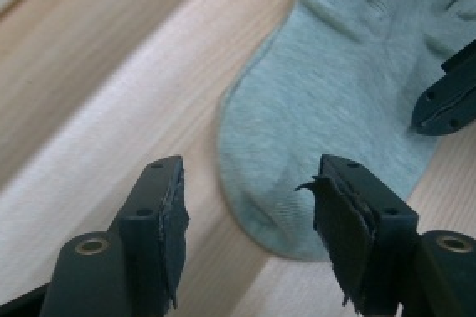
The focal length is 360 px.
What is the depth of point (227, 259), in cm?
12.3
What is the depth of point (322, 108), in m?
0.131
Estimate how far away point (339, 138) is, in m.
0.129
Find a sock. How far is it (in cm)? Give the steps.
Location: (339, 99)
Opposite edges: (258, 54), (433, 145)
Apparent span = √((433 - 258)² + (145 - 54)²) = 197 px
Real span ≈ 7.8 cm
Depth = focal length · real span / apparent span = 360 · 7.8 / 197 = 14.3 cm
